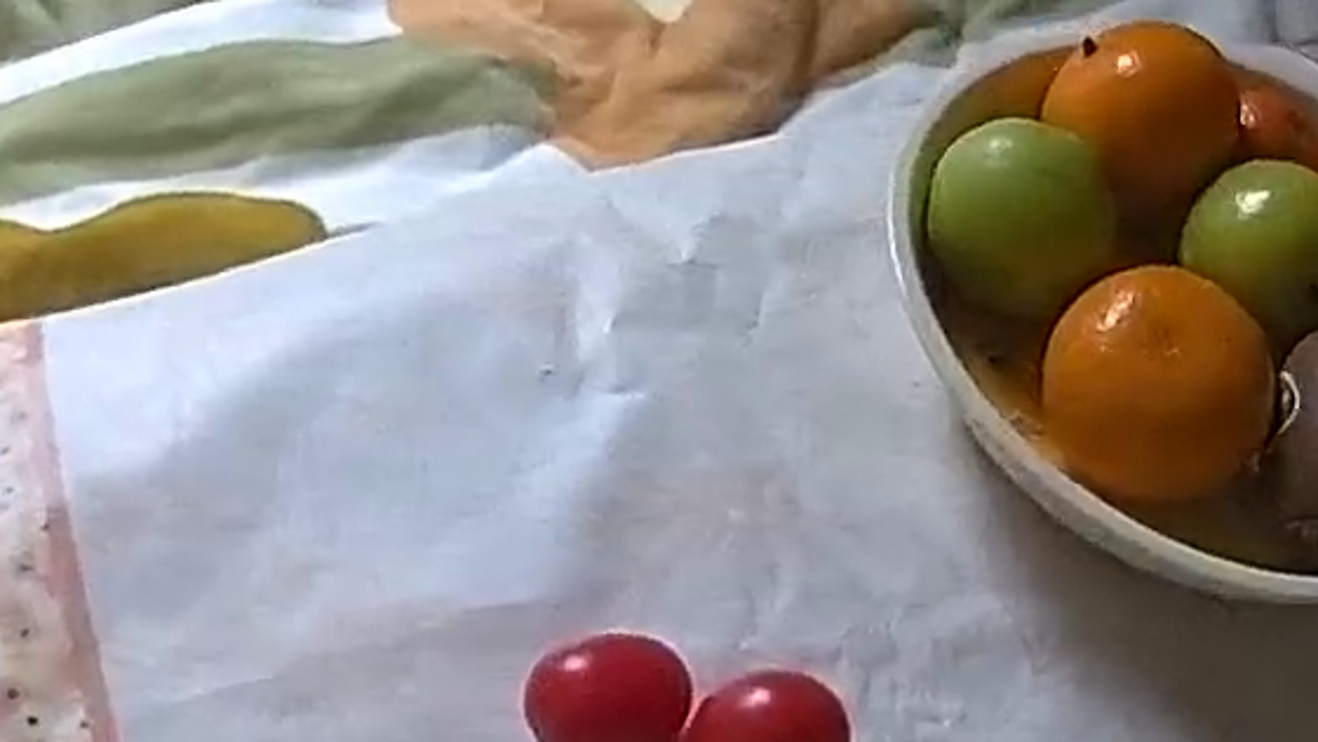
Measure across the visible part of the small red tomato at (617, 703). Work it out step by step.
Physical span ≈ 3.6 cm
Edges: (524, 717), (692, 693)
Span in the image = √((692 − 524)² + (717 − 693)²) = 170 px
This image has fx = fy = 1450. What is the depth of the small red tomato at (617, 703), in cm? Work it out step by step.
Distance from the camera = focal length × physical span / span in the image = 1450 × 3.6 / 170 = 30.7 cm
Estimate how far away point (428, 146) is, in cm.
68.3
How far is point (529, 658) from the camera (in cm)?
32.1
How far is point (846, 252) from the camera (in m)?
0.395
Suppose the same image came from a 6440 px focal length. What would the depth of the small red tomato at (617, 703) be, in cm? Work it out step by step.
Distance from the camera = focal length × physical span / span in the image = 6440 × 3.6 / 170 = 136.4 cm
